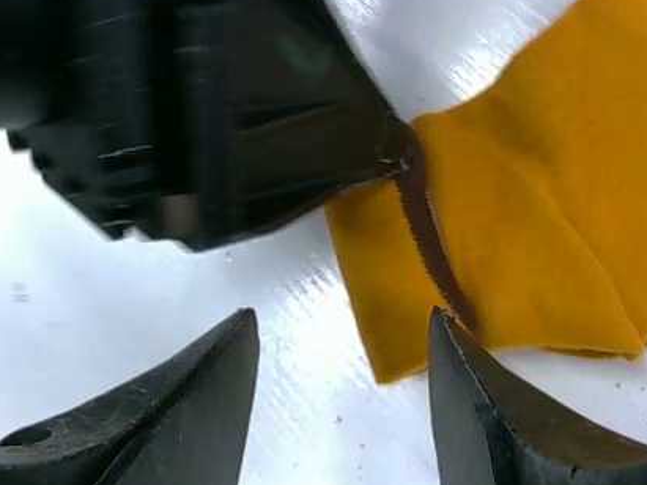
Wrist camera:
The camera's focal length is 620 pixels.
Operator: Estimate how much forward motion is left before the fingertips come level with the yellow sock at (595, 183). (Unit: centimeters)
Robot: Approximately 5.5 centimeters
Operator: Left or right: which way must the jaws travel to line up with the yellow sock?
Robot: Right
